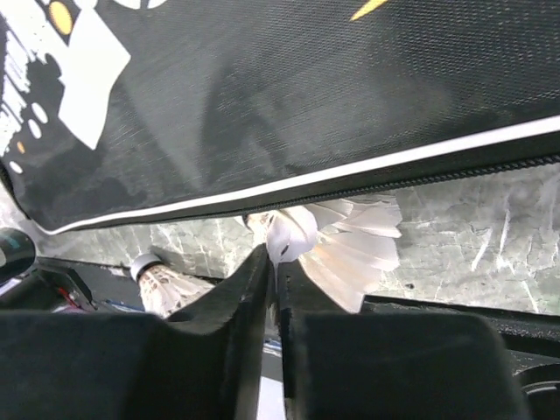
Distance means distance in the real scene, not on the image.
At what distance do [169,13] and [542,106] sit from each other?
0.113 m

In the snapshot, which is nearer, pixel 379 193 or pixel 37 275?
pixel 379 193

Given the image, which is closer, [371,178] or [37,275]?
[371,178]

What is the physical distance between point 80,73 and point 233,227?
4.69 inches

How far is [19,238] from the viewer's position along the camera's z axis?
17.07 inches

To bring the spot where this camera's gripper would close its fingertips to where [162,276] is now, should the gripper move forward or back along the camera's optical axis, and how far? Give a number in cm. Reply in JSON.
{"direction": "forward", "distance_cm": 12.5}

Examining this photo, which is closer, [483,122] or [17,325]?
[17,325]

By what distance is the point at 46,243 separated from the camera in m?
0.450

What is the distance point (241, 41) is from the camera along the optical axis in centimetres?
10.9

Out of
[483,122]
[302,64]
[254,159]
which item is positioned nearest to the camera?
[483,122]

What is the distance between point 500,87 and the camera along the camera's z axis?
7.6 centimetres

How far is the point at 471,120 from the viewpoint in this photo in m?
0.081

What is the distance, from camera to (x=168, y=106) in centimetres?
13.7

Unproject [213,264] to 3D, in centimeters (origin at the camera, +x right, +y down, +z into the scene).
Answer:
(-5.7, 4.4, 26.5)

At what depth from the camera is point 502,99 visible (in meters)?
0.076

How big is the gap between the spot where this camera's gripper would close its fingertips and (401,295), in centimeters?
8.1

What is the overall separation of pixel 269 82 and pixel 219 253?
16.6 cm

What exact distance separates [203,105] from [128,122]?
1.98 inches

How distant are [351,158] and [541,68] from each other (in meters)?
0.049

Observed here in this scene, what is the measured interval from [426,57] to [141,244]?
288 millimetres

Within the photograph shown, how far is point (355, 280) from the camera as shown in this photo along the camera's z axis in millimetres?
160

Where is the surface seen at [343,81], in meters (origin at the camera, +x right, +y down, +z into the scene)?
(0.016, -0.036, 0.096)

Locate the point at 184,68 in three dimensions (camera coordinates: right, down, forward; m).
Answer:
(-0.037, -0.051, 0.124)

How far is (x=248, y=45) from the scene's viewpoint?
0.108m

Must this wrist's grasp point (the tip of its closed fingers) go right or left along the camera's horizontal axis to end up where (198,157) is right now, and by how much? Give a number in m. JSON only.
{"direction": "left", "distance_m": 0.031}

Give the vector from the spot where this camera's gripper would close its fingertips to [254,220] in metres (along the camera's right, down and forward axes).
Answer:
(-0.010, -0.012, 0.015)

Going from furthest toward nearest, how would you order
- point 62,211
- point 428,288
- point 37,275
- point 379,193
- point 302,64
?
point 37,275
point 62,211
point 428,288
point 379,193
point 302,64
